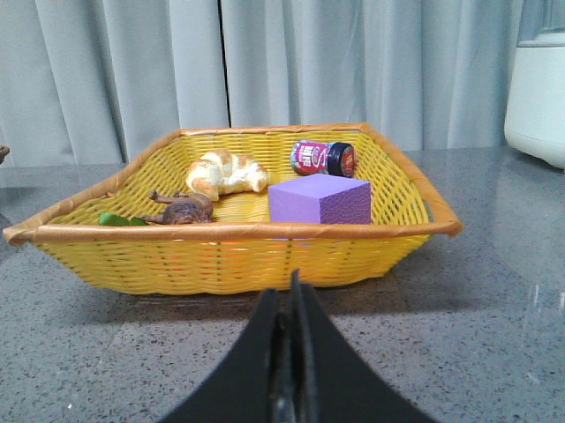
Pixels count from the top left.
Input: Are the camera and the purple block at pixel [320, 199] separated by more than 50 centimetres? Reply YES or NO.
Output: NO.
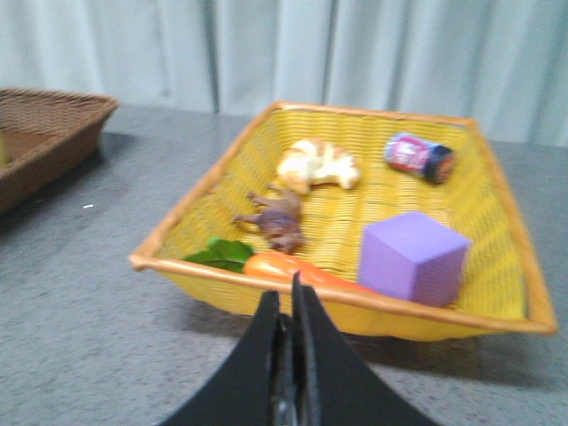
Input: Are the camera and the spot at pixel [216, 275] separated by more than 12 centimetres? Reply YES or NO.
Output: YES.
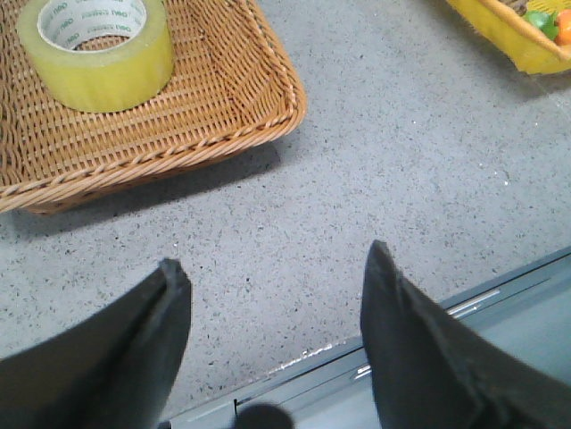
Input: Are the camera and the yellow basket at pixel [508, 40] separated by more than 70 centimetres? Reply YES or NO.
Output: NO.
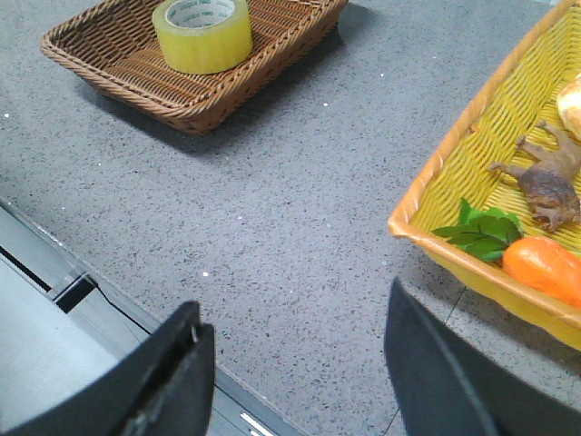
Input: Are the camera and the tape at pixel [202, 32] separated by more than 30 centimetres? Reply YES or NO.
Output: YES.
